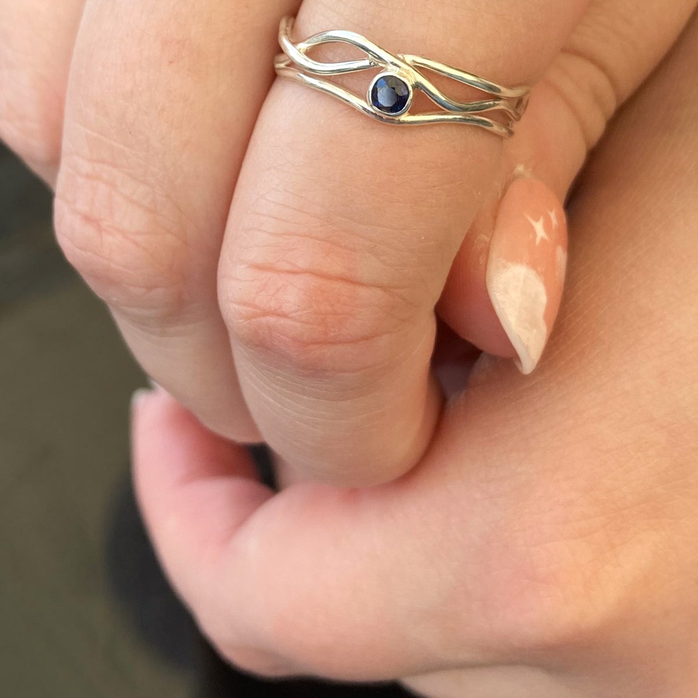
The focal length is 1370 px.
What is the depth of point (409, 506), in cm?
13.1
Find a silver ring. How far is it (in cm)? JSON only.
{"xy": [398, 83], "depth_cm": 10.4}
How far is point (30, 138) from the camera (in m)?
0.138
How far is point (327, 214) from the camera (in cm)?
10.7
